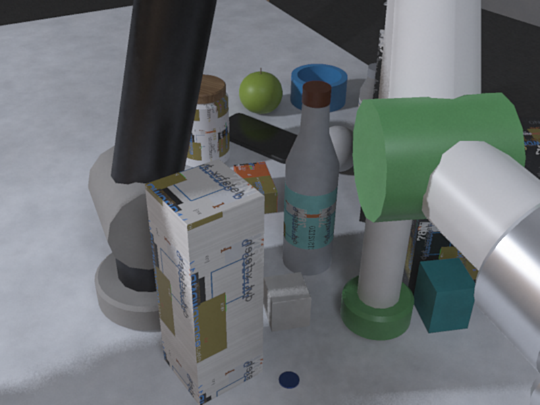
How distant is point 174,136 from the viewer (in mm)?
634

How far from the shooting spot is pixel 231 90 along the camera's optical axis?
1211mm

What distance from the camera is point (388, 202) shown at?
0.992 ft

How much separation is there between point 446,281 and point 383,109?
0.446 metres

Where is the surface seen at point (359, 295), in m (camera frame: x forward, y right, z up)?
(0.722, 0.095, -0.099)

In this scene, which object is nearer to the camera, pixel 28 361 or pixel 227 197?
pixel 227 197

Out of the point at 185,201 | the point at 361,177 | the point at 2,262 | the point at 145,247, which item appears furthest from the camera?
the point at 2,262

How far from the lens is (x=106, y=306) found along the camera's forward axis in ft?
2.380

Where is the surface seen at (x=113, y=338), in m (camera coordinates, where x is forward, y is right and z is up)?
(0.718, -0.166, -0.144)

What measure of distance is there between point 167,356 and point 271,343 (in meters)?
0.111

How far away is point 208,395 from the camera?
64.7 cm

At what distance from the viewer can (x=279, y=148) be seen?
1.032 metres

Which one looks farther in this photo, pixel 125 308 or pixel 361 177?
pixel 125 308

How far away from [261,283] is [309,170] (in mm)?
163

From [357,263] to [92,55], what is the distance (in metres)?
0.775

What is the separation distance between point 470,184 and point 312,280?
52.5 centimetres

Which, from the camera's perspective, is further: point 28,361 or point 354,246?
point 354,246

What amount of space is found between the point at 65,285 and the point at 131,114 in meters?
0.265

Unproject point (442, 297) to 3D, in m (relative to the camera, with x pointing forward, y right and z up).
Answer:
(0.701, 0.179, -0.098)

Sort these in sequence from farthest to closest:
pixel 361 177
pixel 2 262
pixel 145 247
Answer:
pixel 2 262
pixel 145 247
pixel 361 177

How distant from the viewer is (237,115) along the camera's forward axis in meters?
1.118

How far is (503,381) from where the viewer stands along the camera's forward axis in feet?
2.225

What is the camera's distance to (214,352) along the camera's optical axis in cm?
62.0
